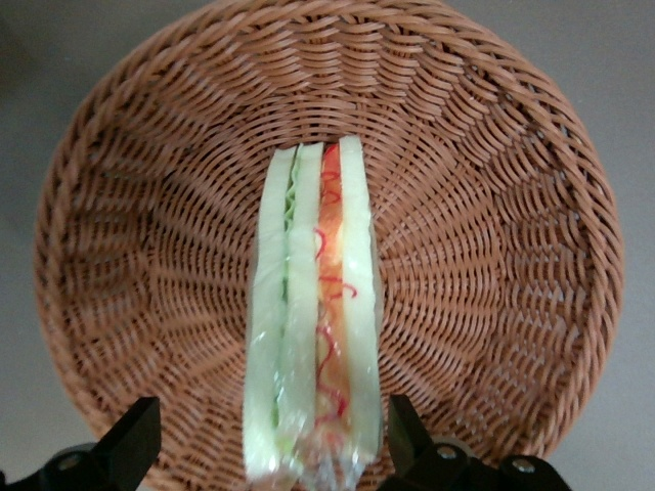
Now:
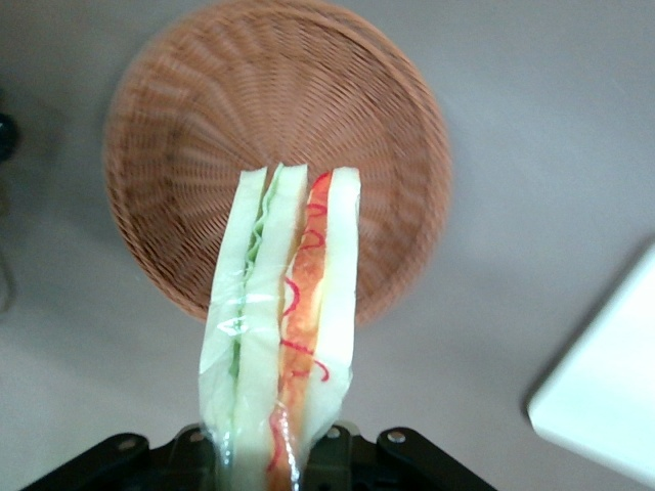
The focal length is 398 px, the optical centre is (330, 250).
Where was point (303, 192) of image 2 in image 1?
moved
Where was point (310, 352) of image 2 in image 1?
moved
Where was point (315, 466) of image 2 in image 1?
on the gripper
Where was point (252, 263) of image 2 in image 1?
moved
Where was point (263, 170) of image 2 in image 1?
moved
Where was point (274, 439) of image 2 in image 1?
moved
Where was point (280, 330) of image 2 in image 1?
moved
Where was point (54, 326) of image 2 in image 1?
out of view
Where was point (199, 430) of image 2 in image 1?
on the gripper
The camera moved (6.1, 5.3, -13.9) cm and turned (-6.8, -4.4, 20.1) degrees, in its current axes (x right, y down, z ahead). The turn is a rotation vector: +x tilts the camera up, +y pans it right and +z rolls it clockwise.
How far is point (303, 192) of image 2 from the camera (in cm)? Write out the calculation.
In image 1: it moved, so can't triangulate
Estimated depth ≈ 13.5 cm
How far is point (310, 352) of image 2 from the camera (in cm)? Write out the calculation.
In image 1: it moved, so can't triangulate
Estimated depth ≈ 10.6 cm
